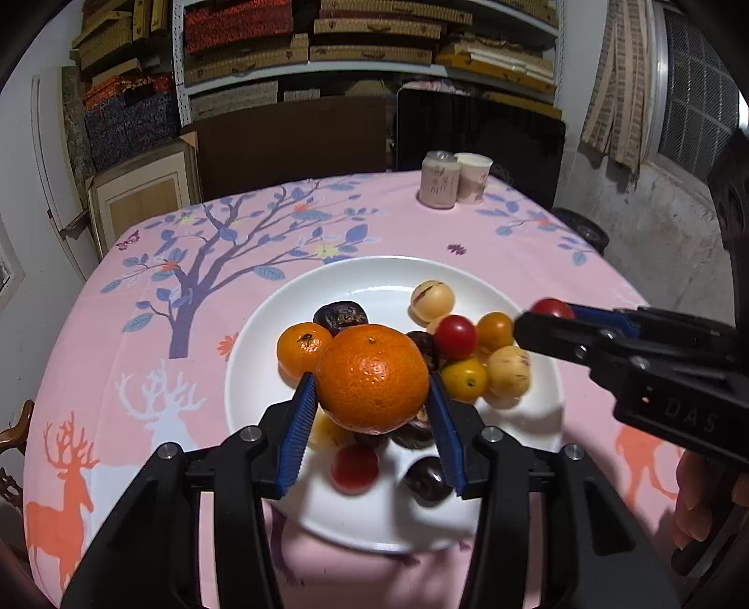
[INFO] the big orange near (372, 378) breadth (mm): 43
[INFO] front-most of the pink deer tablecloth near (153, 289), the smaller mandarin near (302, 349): smaller mandarin
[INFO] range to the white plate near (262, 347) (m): 0.222
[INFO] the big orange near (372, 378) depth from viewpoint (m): 0.098
